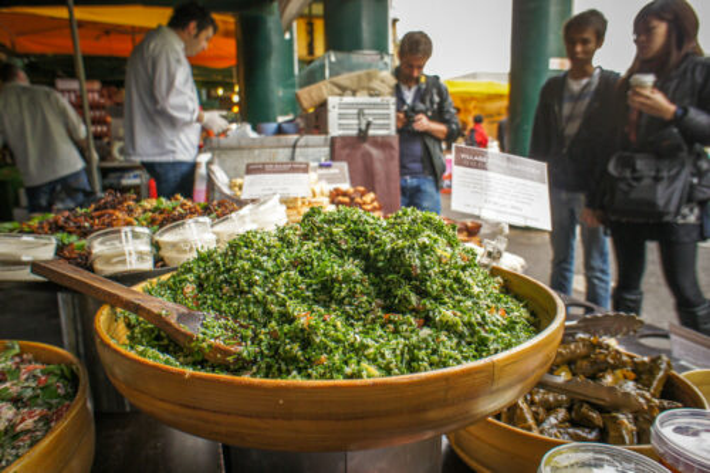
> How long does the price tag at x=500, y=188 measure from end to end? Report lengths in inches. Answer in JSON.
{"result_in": 8.7}
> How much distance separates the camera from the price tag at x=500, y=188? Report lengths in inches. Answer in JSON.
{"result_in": 45.5}
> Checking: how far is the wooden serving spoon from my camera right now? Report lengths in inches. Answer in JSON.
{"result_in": 25.8}
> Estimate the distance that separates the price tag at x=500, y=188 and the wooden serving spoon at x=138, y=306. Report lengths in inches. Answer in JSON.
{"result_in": 31.0}
